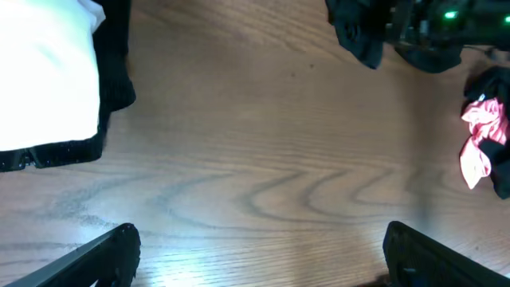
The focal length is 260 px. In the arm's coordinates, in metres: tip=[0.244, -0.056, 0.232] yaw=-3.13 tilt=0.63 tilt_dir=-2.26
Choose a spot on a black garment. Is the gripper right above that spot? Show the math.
Black garment: at (75, 151)
Where the gripper would land: (171, 172)
Offset right in the image ≈ -0.096 m
Offset up in the image ≈ 0.025 m
Image right, in the arm's axes = (cos(yaw), sin(yaw)) = (cos(-3.13), sin(-3.13)) = (-1.000, -0.012)
Image up, in the arm's axes = (-sin(yaw), cos(yaw)) = (0.012, -1.000)
Move = offset right × image right + offset up × image up = -0.096 × (-1.000, -0.012) + 0.025 × (0.012, -1.000) = (0.096, -0.024) m
New position = tip + move = (0.244, -0.056) + (0.096, -0.024) = (0.340, -0.080) m
Distance to move = √(0.096² + (-0.024)²) = 0.099 m
Lined up (within 0.02 m)? 0.099 ≥ 0.02, so no
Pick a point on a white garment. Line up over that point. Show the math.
White garment: at (49, 64)
Where the gripper would land: (171, 172)
Offset right in the image ≈ -0.099 m
Offset up in the image ≈ 0.090 m
Image right, in the arm's axes = (cos(yaw), sin(yaw)) = (cos(-3.13), sin(-3.13)) = (-1.000, -0.012)
Image up, in the arm's axes = (-sin(yaw), cos(yaw)) = (0.012, -1.000)
Move = offset right × image right + offset up × image up = -0.099 × (-1.000, -0.012) + 0.090 × (0.012, -1.000) = (0.100, -0.089) m
New position = tip + move = (0.244, -0.056) + (0.100, -0.089) = (0.344, -0.145) m
Distance to move = √(0.100² + (-0.089)²) = 0.134 m
Lined up to begin with (within 0.02 m)? 0.134 ≥ 0.02, so no
